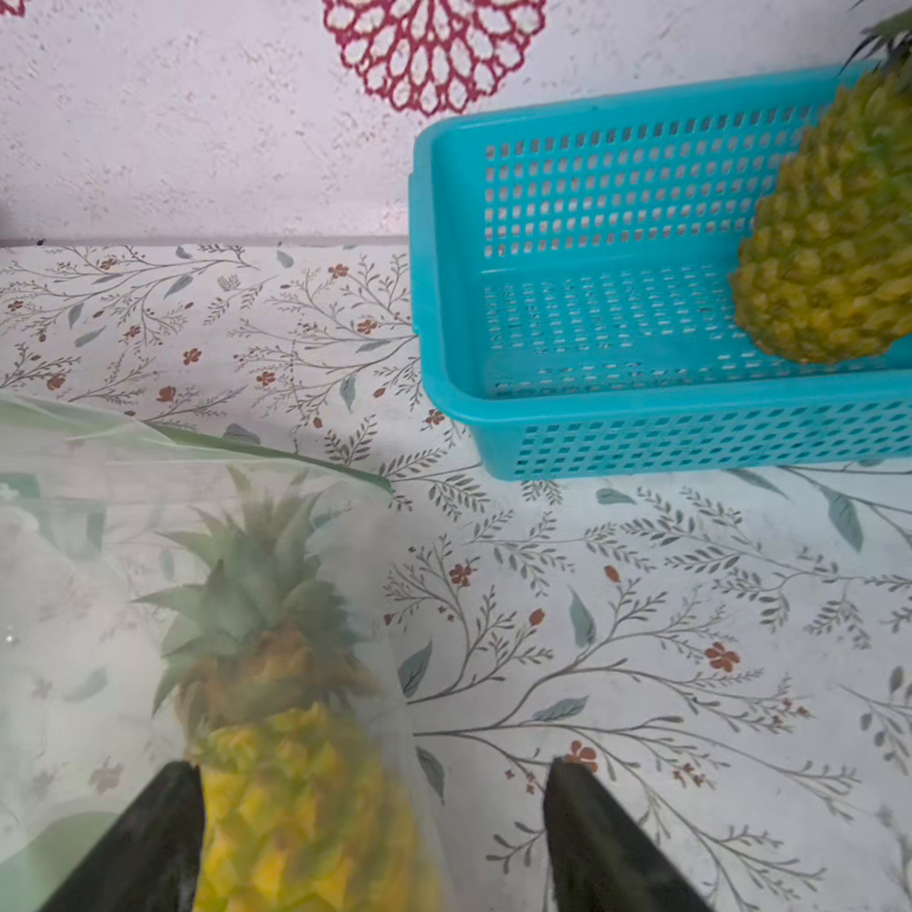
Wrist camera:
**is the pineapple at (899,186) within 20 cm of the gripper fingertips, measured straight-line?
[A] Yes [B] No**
[B] No

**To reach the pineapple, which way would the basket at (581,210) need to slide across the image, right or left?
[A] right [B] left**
[A] right

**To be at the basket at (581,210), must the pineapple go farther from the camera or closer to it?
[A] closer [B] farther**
[B] farther

